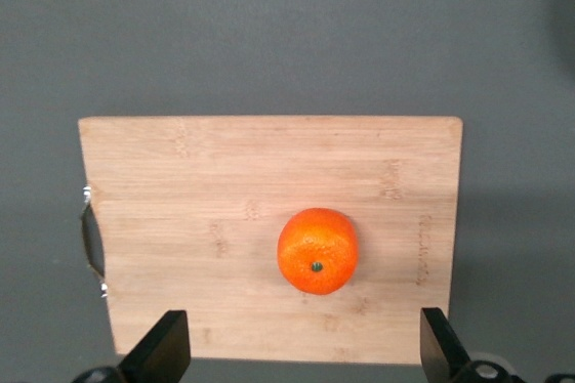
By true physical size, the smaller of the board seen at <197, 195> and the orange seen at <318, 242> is the orange.
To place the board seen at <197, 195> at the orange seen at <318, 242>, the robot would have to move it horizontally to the right in the image.
